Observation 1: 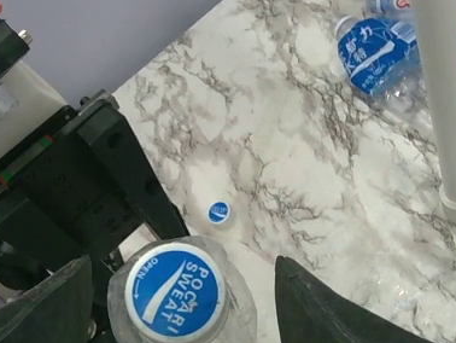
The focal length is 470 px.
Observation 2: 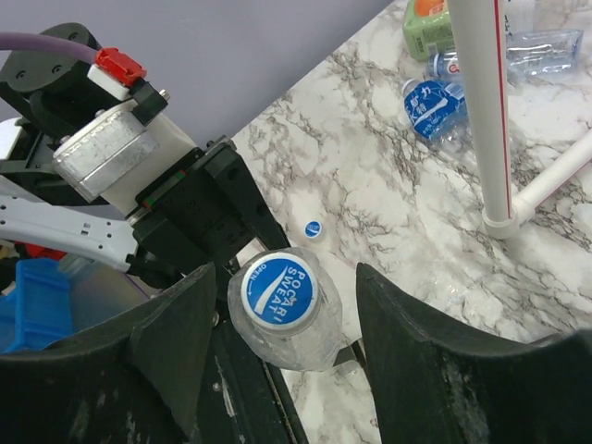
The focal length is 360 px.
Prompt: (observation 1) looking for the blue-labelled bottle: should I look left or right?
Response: Right

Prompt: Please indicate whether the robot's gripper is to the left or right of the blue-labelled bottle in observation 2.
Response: Left

